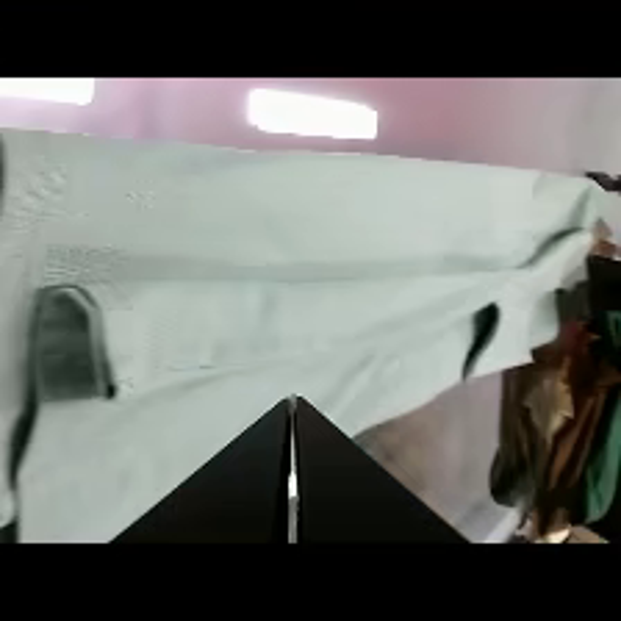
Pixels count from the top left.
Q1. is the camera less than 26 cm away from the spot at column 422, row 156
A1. No.

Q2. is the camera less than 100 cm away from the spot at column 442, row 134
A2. Yes.

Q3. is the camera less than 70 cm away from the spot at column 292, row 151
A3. Yes.

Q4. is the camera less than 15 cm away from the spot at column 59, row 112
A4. No.

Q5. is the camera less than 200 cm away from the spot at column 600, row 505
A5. Yes.

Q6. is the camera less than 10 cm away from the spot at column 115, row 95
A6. No.

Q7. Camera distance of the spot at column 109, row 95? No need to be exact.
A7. Around 26 cm.

